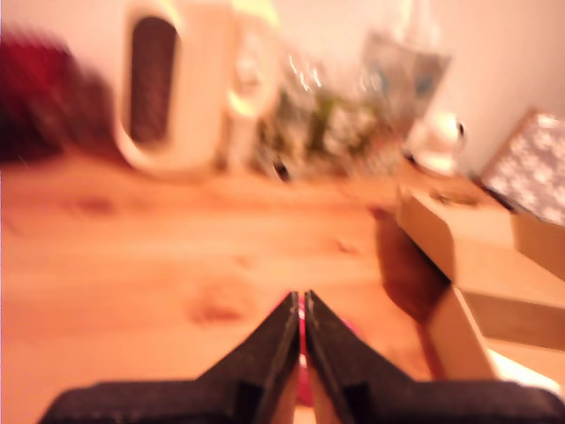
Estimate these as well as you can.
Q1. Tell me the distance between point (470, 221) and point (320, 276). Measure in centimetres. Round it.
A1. Close to 24 cm.

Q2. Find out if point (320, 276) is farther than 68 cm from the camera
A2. Nope

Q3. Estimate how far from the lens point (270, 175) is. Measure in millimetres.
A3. I'd say 538 mm.

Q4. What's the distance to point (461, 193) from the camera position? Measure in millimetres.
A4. Depth: 662 mm.

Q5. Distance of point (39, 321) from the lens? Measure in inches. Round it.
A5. Somewhere near 12 in.

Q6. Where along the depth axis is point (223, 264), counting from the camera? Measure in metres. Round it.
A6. It's 0.39 m away.

